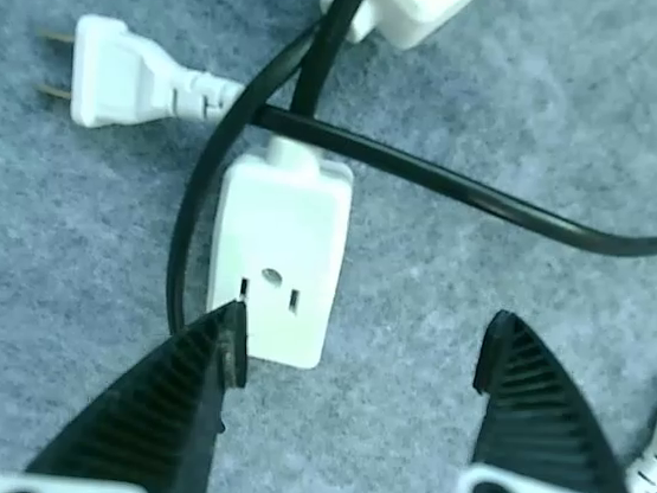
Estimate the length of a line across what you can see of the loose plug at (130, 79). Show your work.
Real span ≈ 2.2 cm
Endpoints: (107, 125), (151, 41)
Span in the image = √((151 - 107)² + (125 - 41)²) = 95 px
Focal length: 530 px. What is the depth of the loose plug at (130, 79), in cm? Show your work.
Depth = focal length · real span / span in the image = 530 · 2.2 / 95 = 12.3 cm
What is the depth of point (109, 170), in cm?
13.8
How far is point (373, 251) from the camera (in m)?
0.145
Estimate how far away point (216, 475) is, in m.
0.163
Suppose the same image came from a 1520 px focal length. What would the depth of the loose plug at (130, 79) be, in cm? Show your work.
Depth = focal length · real span / span in the image = 1520 · 2.2 / 95 = 35.2 cm
